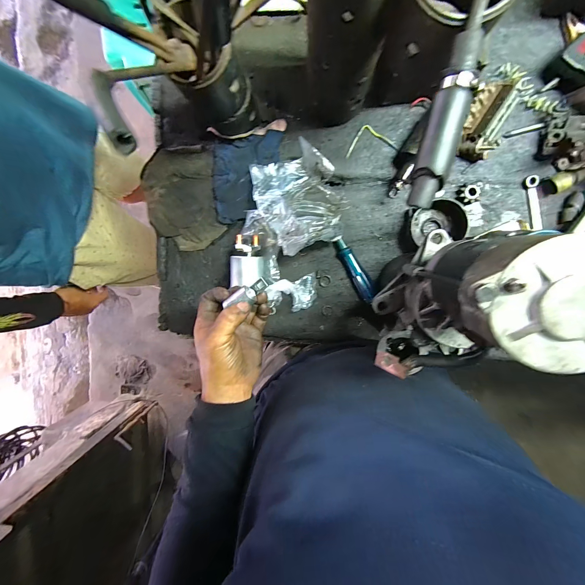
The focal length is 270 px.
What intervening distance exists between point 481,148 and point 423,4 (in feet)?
0.835

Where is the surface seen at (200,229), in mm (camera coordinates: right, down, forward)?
(-162, -110, 475)

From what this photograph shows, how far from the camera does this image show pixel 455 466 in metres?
0.194

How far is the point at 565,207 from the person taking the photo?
42.2 centimetres

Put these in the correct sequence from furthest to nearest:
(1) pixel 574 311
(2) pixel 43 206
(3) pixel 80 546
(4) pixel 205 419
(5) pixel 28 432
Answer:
(5) pixel 28 432 → (3) pixel 80 546 → (2) pixel 43 206 → (4) pixel 205 419 → (1) pixel 574 311

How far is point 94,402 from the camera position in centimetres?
140.8

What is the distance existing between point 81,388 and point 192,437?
1.947 m

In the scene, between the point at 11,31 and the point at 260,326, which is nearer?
the point at 260,326

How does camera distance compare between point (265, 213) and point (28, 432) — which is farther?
point (28, 432)

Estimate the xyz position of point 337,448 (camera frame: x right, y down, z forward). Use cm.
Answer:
(3.9, 13.2, 23.0)

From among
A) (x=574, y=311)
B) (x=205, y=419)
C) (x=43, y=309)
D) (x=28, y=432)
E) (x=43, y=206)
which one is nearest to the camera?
(x=574, y=311)

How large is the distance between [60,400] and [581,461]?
9.169ft

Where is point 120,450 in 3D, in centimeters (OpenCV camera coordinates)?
(-75.2, 69.1, 118.1)

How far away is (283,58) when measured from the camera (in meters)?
0.433

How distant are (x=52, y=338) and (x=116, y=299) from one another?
2.378 ft

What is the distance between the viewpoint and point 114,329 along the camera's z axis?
1.387 meters

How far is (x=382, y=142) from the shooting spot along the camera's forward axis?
432 millimetres

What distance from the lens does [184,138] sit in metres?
0.451

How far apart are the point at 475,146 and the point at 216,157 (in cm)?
40.1

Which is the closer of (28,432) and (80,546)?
(80,546)

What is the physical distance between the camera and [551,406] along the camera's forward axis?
124.9cm

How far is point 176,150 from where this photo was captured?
0.451 metres

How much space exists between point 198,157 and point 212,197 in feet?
0.220
